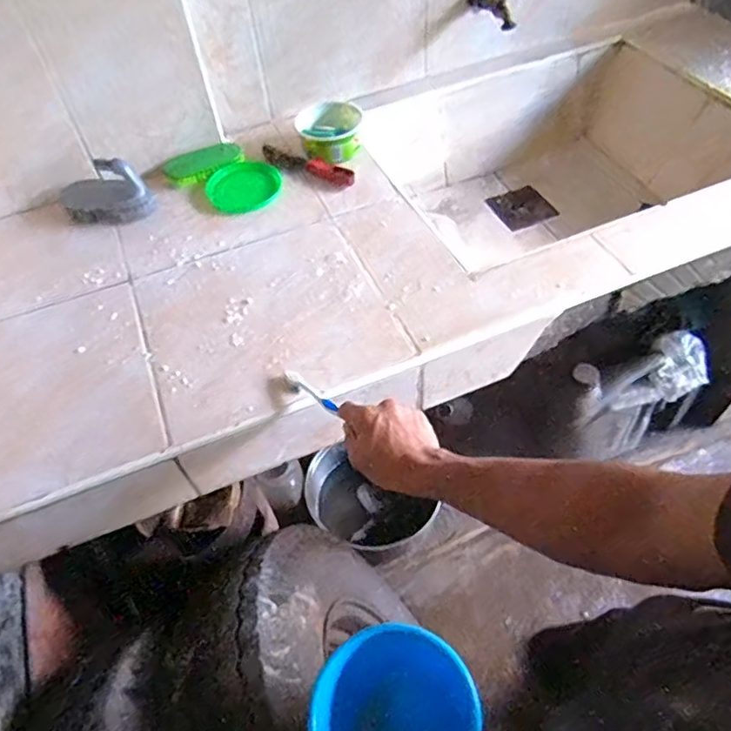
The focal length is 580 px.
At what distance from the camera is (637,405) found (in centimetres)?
128.4

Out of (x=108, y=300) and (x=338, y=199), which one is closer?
(x=108, y=300)

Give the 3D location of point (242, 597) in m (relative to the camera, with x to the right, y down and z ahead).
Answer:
(-0.157, 0.295, 0.735)

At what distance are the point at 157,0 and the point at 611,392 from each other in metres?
1.079

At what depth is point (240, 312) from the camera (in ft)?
2.547

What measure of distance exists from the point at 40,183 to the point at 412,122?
67.8 centimetres

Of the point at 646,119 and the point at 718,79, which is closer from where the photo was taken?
the point at 718,79

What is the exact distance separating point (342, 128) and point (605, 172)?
2.181 ft

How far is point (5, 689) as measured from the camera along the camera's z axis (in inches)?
30.44

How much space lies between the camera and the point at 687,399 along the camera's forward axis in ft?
4.275

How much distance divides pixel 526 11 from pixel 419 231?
64.2cm

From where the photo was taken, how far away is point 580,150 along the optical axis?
1342mm

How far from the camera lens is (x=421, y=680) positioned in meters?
0.541

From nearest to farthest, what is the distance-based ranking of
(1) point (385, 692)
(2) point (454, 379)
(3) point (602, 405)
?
(1) point (385, 692)
(2) point (454, 379)
(3) point (602, 405)

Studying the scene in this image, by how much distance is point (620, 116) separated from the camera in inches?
50.17

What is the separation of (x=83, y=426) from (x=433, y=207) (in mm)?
803

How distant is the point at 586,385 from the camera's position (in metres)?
1.228

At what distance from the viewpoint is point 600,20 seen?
51.70 inches

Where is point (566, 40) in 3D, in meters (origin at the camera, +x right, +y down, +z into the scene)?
(0.418, -0.677, 1.235)

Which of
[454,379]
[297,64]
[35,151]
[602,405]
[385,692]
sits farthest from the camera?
[602,405]

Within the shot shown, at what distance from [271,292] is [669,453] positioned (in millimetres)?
1223

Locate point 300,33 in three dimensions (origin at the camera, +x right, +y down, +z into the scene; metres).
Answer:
(-0.112, -0.574, 1.025)

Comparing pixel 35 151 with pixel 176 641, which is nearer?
pixel 176 641
